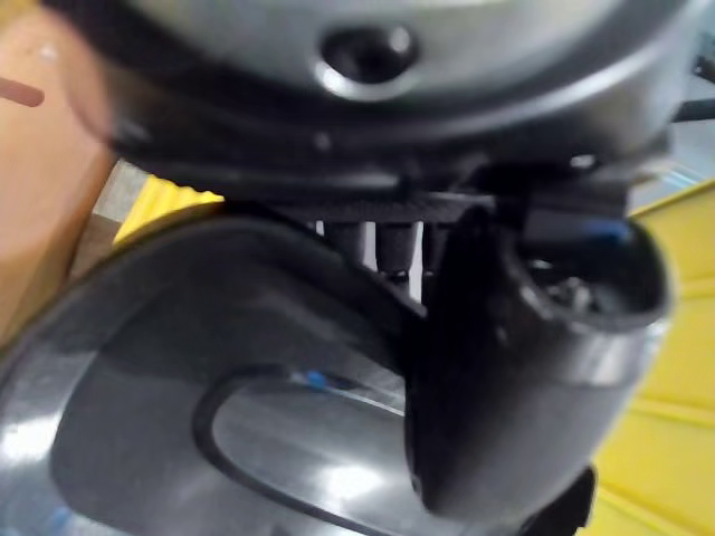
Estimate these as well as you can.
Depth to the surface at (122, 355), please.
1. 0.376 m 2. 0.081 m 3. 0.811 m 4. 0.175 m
2. 0.081 m

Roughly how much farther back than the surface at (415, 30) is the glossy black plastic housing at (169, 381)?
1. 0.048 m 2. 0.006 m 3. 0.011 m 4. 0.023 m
1. 0.048 m

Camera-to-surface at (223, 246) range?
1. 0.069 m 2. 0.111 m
1. 0.069 m

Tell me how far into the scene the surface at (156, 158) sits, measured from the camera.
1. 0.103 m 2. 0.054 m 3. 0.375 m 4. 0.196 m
2. 0.054 m

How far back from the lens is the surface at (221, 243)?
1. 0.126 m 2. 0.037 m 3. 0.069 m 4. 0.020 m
3. 0.069 m

